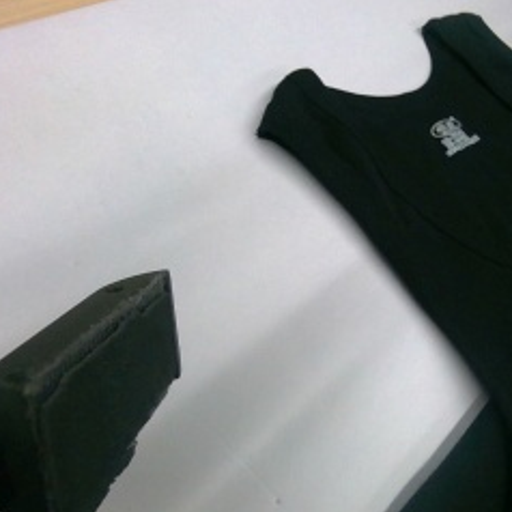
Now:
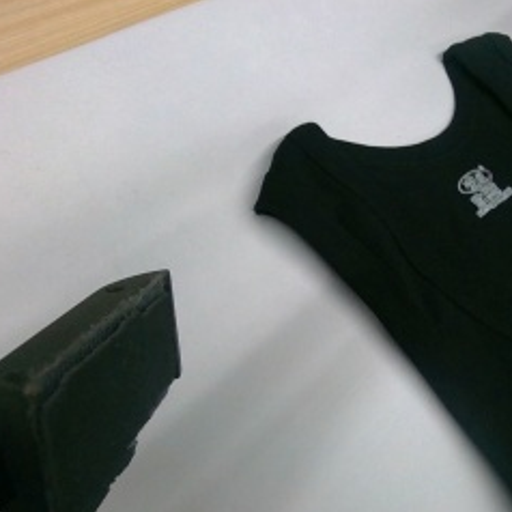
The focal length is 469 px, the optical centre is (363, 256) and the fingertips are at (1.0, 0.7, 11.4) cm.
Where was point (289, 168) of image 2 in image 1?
[287, 102]
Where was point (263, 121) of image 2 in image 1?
[267, 66]
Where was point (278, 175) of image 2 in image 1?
[278, 107]
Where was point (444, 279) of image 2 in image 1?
[416, 200]
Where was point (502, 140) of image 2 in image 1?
[470, 98]
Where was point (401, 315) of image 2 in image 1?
[379, 222]
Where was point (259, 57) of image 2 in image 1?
[264, 16]
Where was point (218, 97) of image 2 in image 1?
[228, 45]
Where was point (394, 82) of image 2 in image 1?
[379, 46]
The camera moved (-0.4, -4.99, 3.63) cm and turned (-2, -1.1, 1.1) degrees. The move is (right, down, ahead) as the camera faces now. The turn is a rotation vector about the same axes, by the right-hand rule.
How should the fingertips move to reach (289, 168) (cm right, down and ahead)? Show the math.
In image 1: (287, 102)
Lens distortion: small
With the camera's turn undone = (287, 102) rotated by (2, 1.1, -1.1) degrees = (292, 86)
Disparity in y = 86 - 168 = -82 px
Pixels from centre = 86 - 256 = -170 px
Depth = (focal length * move down - pixels from centre * move ahead) / disparity = (469 * (-4.99) - (-170) * 3.63) / (-82) = (-2340.31 - (-617.1)) / (-82) = -1723.21 / (-82) = 21.0 cm
Right of the camera = (x - centre x) * depth / focal length = (289 - 363) * 21.0 / 469 = -3.3 cm
Down from the camera = (y - centre y) * depth / focal length = (168 - 256) * 21.0 / 469 = -3.9 cm
From the fingertips = (right, down, depth) - fingertips = (-3.3, -3.9, 21.0) - (1.0, 0.7, 11.4) = (-4.3, -4.6, 9.6) cm
Would the fingertips close on that exact spot? no
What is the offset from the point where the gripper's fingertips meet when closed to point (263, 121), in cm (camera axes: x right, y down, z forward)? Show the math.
In image 1: (267, 66)
Lens distortion: small
With the camera's turn undone = (267, 66) rotated by (2, 1.1, -1.1) degrees = (271, 49)
Disparity in y = 49 - 121 = -72 px
Pixels from centre = 49 - 256 = -207 px
Depth = (focal length * move down - pixels from centre * move ahead) / disparity = (469 * (-4.99) - (-207) * 3.63) / (-72) = (-2340.31 - (-751.41)) / (-72) = -1588.9 / (-72) = 22.1 cm
Right of the camera = (x - centre x) * depth / focal length = (263 - 363) * 22.1 / 469 = -4.7 cm
Down from the camera = (y - centre y) * depth / focal length = (121 - 256) * 22.1 / 469 = -6.4 cm
From the fingertips = (right, down, depth) - fingertips = (-4.7, -6.4, 22.1) - (1.0, 0.7, 11.4) = (-5.7, -7.1, 10.7) cm
Would the fingertips close on that exact spot? no
